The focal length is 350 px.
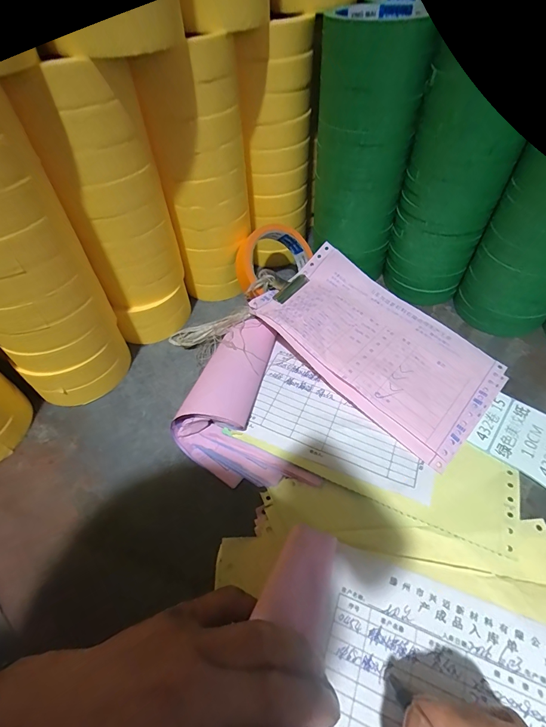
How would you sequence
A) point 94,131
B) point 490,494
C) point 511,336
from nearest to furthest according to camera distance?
point 94,131 < point 490,494 < point 511,336

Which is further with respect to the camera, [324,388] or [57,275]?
[324,388]

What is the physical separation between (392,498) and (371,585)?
0.212 ft

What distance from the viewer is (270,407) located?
1.075ft

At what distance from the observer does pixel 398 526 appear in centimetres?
26.2

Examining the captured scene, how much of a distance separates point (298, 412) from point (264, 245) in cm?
25.6

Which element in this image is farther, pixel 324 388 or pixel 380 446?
pixel 324 388

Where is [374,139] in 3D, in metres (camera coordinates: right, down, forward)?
(0.094, -0.208, 0.324)

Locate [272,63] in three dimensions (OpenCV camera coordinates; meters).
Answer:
(-0.001, -0.276, 0.321)

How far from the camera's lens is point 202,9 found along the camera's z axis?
267 millimetres

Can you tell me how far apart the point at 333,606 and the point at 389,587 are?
0.040m

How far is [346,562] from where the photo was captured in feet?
0.800

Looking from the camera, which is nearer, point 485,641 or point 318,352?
point 485,641

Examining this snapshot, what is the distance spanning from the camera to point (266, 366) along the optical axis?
35.4 cm

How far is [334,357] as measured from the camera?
0.338m

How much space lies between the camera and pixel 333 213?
1.261ft

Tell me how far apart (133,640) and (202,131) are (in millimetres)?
370

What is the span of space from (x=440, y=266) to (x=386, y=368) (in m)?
0.140

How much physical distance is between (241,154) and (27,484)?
1.190 feet

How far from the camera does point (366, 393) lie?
1.047ft

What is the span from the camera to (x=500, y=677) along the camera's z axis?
0.673ft

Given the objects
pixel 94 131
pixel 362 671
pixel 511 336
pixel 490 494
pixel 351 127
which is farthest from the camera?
pixel 511 336

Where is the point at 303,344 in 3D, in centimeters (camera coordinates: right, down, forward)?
(3.0, -1.8, 34.1)
